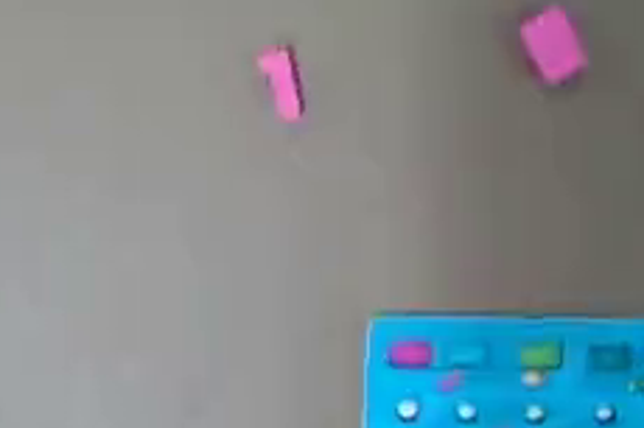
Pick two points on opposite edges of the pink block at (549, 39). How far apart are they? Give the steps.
True span ≈ 3.6 cm
Edge pixels: (537, 14), (569, 79)
Span in pixels = sqrt((569 - 537)^2 + (79 - 14)^2) = 72 px
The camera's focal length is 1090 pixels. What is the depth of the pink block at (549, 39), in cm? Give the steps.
Distance from the camera = focal length * true span / span in pixels = 1090 * 3.6 / 72 = 54.5 cm
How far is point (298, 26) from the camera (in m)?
0.558
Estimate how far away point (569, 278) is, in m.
0.584
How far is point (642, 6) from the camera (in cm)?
55.3
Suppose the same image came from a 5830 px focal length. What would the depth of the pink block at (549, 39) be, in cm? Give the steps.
Distance from the camera = focal length * true span / span in pixels = 5830 * 3.6 / 72 = 291.5 cm
